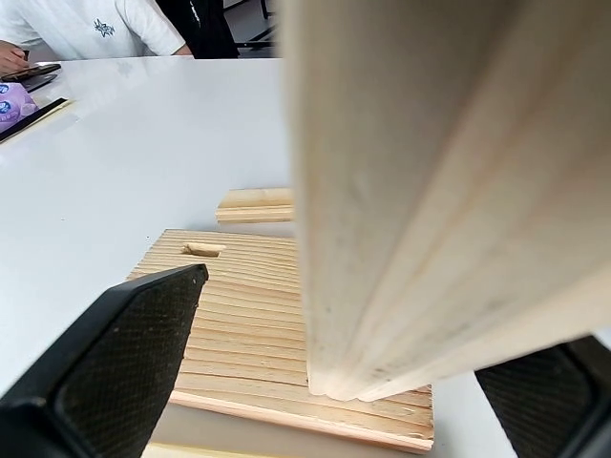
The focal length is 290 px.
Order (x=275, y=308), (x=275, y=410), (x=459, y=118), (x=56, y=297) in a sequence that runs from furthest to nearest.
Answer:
1. (x=56, y=297)
2. (x=275, y=308)
3. (x=275, y=410)
4. (x=459, y=118)

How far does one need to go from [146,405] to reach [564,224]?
0.284 feet

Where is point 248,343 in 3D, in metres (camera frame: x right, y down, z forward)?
(-0.042, 0.060, 0.183)

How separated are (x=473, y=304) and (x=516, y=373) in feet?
0.063

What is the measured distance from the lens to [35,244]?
30.1 centimetres

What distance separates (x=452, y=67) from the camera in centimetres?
4.5

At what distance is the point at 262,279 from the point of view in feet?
0.711

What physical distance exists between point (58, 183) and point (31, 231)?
0.091 metres

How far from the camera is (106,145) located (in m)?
0.435

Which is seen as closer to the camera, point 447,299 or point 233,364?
point 447,299

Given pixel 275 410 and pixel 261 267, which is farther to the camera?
pixel 261 267

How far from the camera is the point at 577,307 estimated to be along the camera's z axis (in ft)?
0.155

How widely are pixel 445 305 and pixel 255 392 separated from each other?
0.132 meters

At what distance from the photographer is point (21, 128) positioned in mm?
509

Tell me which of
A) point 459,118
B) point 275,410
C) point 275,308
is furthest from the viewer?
point 275,308

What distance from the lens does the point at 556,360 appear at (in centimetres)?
5.4

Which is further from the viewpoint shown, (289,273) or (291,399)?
(289,273)

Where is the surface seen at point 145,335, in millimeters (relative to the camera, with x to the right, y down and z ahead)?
(-39, 20, 67)

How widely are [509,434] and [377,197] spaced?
2.46 inches

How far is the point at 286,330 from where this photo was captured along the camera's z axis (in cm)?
18.7

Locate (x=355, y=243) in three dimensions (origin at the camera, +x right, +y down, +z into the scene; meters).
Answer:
(0.010, -0.001, 0.070)

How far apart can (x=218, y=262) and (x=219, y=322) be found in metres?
0.055

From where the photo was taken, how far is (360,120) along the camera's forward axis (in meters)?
0.054
